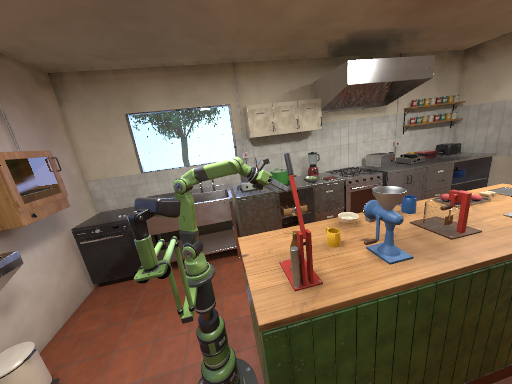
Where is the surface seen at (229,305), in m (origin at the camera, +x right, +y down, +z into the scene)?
(-0.267, 1.141, 1.965)

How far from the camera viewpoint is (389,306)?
836 mm

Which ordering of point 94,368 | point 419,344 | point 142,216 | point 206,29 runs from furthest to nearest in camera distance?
point 206,29 → point 94,368 → point 419,344 → point 142,216

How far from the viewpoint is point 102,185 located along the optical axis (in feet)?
8.897

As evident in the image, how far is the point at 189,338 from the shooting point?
167.6 centimetres

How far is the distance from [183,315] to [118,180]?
2.624m

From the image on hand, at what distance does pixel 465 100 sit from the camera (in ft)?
11.262

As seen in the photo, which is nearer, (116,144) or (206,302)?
(206,302)

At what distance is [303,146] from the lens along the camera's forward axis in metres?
3.161

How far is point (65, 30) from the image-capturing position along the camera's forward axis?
5.295ft

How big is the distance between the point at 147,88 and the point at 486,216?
11.626 feet

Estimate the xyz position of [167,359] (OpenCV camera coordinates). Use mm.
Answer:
(-693, 1311, 1529)

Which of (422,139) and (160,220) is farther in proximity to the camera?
(422,139)

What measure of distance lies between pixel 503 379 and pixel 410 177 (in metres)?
2.346

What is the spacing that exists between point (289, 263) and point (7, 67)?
3085 mm

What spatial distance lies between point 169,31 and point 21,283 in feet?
8.394

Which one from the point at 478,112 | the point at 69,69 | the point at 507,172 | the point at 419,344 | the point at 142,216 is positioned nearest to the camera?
the point at 142,216

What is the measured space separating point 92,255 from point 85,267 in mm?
257

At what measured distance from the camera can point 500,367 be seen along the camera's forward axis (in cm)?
114.8

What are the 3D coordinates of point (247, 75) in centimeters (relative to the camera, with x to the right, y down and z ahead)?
(-12.0, -164.4, 275.7)

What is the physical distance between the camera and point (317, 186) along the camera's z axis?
264.6 centimetres

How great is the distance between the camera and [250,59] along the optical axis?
265.1 cm

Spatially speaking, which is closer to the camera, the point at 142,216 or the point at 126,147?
the point at 142,216
